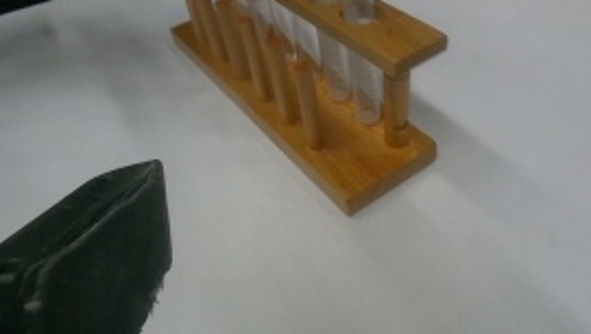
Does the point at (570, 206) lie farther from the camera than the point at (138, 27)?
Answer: no
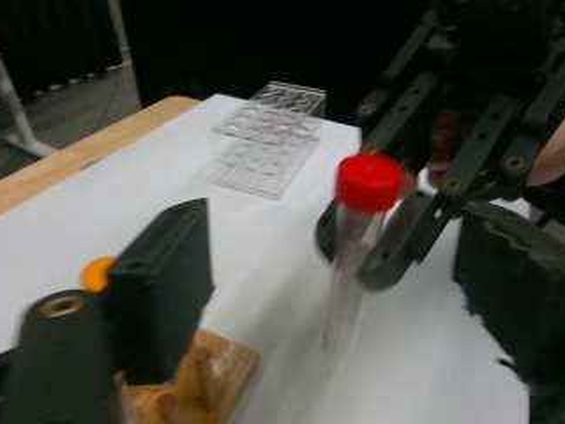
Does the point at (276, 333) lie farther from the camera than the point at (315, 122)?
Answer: no
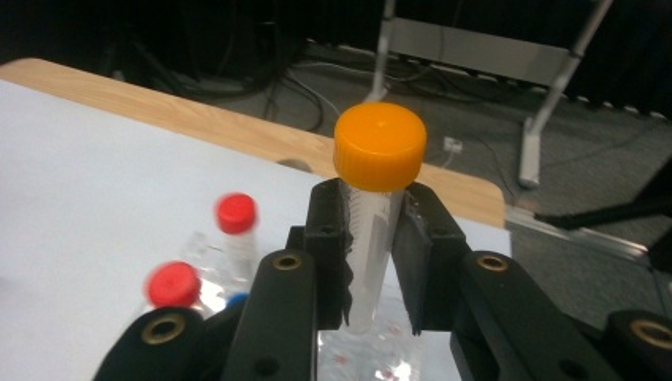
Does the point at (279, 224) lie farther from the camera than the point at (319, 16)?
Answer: no
